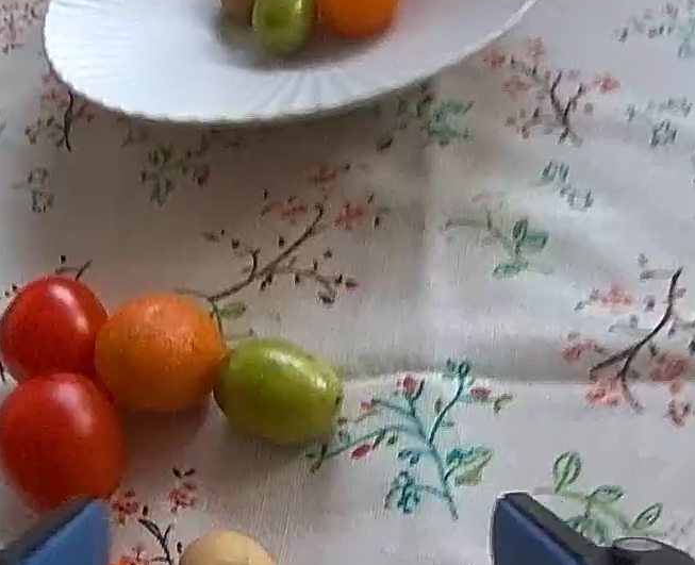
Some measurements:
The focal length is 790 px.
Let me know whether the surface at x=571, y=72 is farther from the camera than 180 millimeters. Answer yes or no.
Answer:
Yes.
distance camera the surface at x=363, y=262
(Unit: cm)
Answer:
25 centimeters.
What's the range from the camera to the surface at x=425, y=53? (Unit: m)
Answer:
0.27 meters.
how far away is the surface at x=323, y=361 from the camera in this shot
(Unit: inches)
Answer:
8 inches.
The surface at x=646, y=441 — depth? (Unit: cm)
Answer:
20 centimeters.
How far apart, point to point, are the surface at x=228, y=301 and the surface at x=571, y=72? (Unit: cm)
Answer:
16 centimeters.
